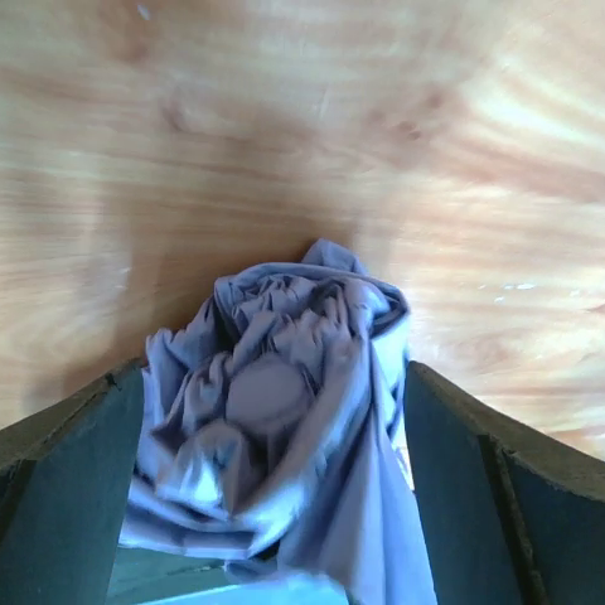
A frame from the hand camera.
The lilac fabric at pixel (266, 460) lies roughly 3 centimetres from the fingertips.
